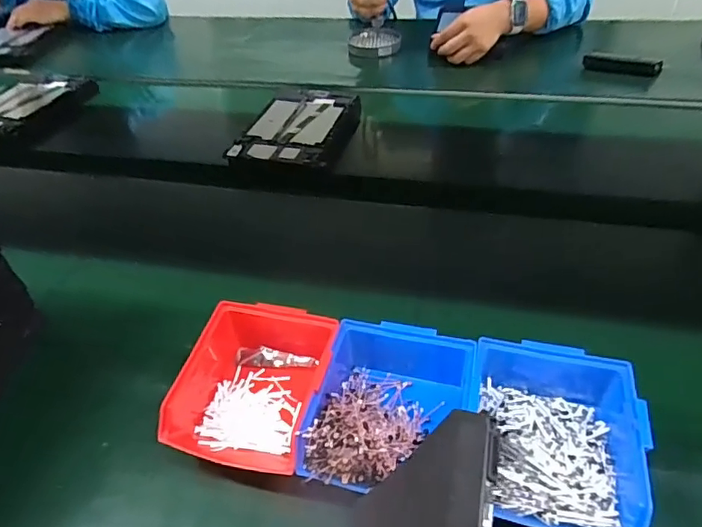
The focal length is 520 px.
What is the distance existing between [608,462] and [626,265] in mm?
965

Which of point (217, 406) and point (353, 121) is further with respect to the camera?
point (353, 121)

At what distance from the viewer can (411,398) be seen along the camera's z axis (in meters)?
0.46

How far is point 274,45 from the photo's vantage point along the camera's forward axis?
1.55 meters

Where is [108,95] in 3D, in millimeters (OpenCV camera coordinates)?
(-623, -431, 1323)

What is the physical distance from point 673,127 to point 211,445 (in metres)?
1.12

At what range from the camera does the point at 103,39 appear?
1270 mm

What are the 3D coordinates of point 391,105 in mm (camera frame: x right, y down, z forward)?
(99, -389, 1268)

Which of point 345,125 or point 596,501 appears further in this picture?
point 345,125

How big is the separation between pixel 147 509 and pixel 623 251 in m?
1.19

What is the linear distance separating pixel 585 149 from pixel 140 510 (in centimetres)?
124.9

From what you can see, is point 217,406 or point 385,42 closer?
point 217,406

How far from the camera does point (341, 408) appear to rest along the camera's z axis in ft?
1.37

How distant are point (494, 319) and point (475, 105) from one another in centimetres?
65.2

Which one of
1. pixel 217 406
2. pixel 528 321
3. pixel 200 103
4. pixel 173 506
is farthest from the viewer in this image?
pixel 200 103

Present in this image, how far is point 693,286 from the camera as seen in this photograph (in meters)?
1.12

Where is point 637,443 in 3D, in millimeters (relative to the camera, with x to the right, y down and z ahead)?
(207, 130, 372)

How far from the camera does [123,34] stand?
1298mm

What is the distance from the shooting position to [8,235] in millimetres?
541

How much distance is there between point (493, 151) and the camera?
1.34m

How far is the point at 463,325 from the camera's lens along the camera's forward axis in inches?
33.17

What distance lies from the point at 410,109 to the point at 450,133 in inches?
4.95

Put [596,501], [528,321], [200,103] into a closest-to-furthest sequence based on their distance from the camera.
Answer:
1. [596,501]
2. [528,321]
3. [200,103]
